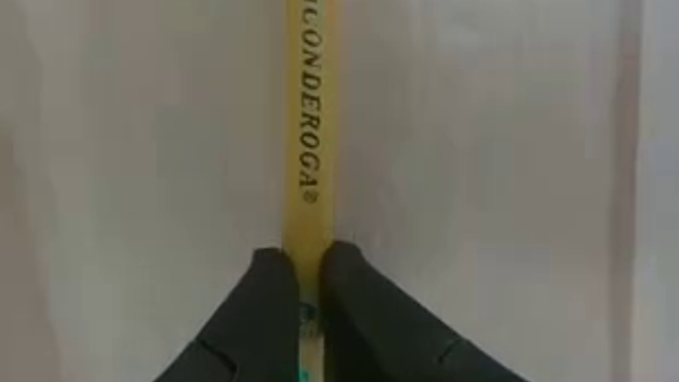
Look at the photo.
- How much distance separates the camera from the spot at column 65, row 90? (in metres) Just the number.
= 0.11
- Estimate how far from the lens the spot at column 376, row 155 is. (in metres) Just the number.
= 0.11
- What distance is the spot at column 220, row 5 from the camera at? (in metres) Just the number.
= 0.10
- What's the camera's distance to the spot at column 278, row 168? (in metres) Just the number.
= 0.11
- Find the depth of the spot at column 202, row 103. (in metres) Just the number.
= 0.11
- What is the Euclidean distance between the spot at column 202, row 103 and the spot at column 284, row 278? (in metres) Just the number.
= 0.03
